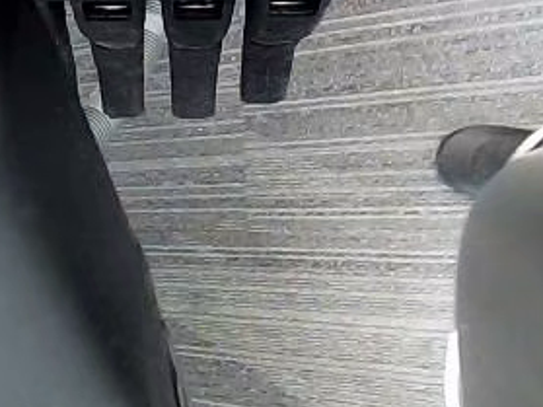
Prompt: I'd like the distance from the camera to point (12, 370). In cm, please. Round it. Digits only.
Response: 6

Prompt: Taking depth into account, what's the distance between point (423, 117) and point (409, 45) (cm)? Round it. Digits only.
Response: 7

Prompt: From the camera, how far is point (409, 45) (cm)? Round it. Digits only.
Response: 62

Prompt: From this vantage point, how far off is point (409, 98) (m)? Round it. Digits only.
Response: 0.63

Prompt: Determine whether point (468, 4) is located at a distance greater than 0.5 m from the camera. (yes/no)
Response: Yes

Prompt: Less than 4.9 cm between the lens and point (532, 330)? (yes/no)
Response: No

